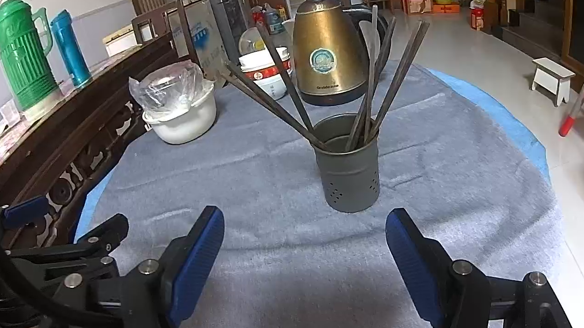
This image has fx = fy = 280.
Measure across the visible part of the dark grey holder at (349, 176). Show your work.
Real span ≈ 12.4 cm
Edges: (343, 114), (349, 212)
Apparent span = √((349 - 343)² + (212 - 114)²) = 98 px
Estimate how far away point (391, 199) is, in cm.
34.8
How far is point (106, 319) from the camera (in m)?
0.064
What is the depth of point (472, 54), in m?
2.126
